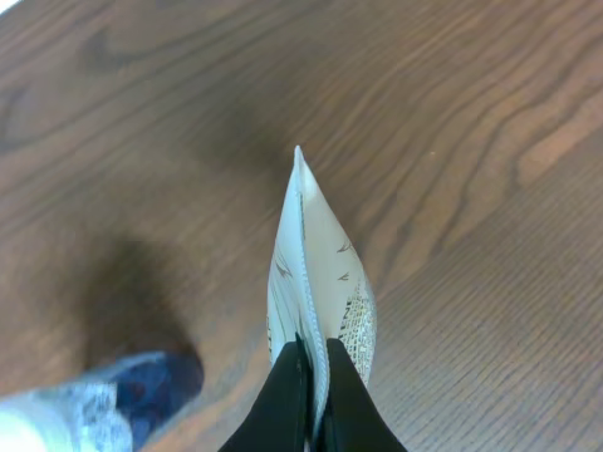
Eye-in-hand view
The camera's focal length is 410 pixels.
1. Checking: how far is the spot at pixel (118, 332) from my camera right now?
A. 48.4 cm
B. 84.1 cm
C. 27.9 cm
C
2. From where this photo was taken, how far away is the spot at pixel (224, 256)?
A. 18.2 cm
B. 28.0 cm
B
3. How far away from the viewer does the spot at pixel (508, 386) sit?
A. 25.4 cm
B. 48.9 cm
A
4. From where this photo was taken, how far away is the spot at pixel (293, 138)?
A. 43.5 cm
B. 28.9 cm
B
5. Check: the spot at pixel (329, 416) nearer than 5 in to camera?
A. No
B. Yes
B
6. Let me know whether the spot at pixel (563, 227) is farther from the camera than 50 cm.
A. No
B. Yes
A
